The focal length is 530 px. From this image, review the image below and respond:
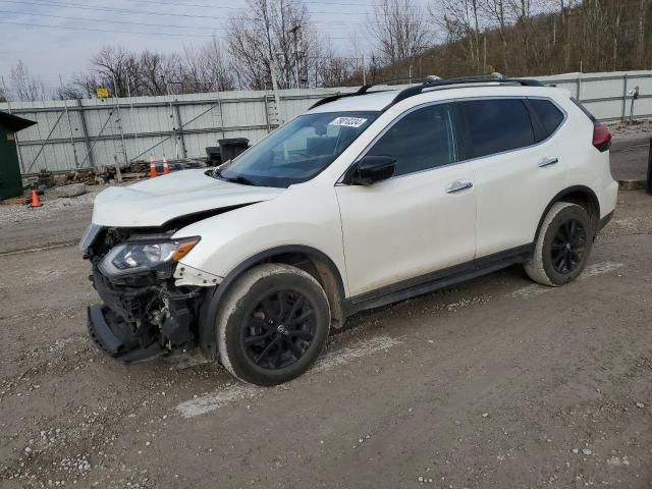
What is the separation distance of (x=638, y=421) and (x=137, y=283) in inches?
114

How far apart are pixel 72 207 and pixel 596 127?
11.5 m

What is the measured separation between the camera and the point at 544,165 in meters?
4.52

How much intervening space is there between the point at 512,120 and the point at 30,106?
19.6 m

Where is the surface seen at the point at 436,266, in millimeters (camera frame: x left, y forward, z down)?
(-842, 4035, 167)

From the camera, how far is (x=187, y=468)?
106 inches

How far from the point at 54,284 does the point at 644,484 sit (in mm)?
5675

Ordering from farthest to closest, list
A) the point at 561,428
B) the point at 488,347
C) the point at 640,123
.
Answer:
the point at 640,123, the point at 488,347, the point at 561,428

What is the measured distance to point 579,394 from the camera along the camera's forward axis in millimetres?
3172

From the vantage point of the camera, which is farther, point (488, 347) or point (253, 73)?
point (253, 73)

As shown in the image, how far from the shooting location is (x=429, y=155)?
3.97 metres

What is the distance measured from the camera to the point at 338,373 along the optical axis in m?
3.57

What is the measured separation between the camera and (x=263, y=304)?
328 cm

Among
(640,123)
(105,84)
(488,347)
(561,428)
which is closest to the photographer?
(561,428)

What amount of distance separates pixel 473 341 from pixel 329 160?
172cm

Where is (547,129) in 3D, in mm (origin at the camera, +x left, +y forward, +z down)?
(-1943, 4645, -1005)

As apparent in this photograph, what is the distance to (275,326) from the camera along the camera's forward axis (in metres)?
3.34

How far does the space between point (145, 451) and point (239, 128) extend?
2015 cm

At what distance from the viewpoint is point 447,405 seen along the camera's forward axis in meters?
3.14

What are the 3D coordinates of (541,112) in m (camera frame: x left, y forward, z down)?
(-1.90, 4.67, -1.16)

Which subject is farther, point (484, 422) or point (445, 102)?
point (445, 102)

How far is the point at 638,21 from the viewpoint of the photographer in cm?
3878
